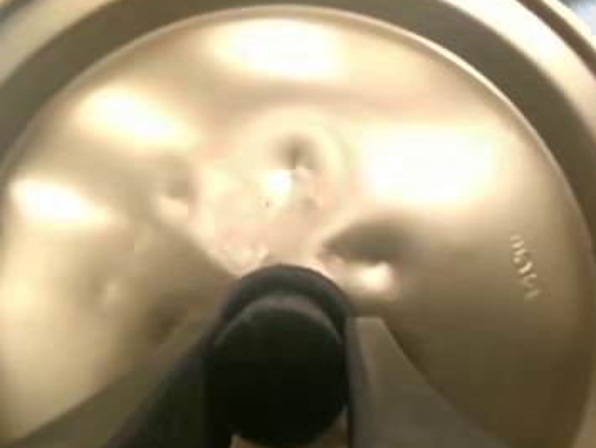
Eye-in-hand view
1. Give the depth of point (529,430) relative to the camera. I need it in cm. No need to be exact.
About 15 cm.
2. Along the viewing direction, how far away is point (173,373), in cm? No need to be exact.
10 cm, roughly.
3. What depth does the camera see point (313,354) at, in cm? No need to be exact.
12 cm from the camera.
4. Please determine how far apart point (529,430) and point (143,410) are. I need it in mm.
Just about 95 mm.
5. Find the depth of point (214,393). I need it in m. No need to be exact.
About 0.12 m.
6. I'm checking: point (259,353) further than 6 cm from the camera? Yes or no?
Yes
